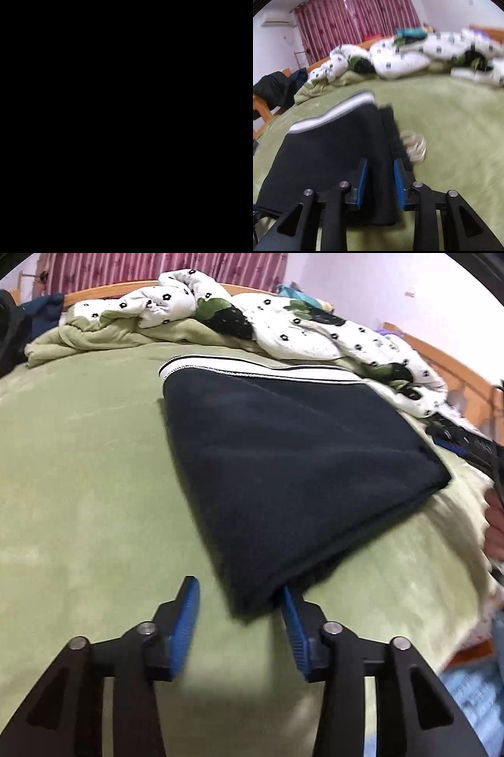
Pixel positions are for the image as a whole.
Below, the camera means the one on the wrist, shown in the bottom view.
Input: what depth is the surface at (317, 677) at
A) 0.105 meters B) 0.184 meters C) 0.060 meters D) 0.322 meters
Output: C
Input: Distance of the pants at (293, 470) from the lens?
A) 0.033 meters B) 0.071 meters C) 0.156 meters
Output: C
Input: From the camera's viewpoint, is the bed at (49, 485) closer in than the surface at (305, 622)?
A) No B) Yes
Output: A
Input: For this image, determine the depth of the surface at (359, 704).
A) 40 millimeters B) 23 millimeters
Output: A
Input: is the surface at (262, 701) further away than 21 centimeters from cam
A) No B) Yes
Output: A
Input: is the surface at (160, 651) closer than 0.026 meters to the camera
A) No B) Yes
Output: A
